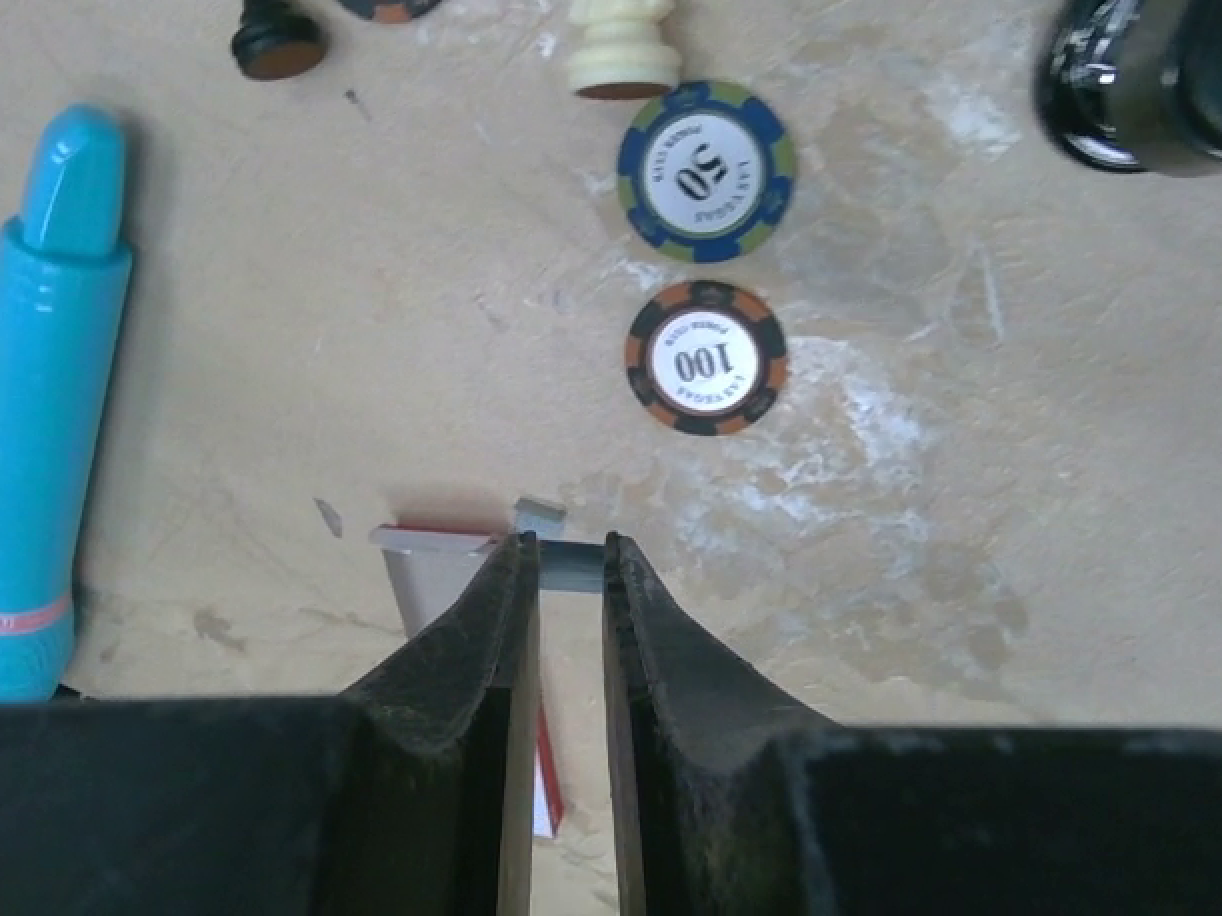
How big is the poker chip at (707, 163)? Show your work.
True size: about 3.9 cm
Opposite edges: (707, 83), (707, 263)
Size in pixels = 263 - 83 = 180 px
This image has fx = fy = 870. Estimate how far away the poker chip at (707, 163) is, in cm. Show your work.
Depth = focal length * true size / size in pixels = 870 * 3.9 / 180 = 18.9 cm
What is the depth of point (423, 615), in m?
0.277
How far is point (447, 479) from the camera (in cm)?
25.4
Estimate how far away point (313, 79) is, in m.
0.214
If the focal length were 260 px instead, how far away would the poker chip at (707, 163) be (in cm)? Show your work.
Depth = focal length * true size / size in pixels = 260 * 3.9 / 180 = 5.6 cm
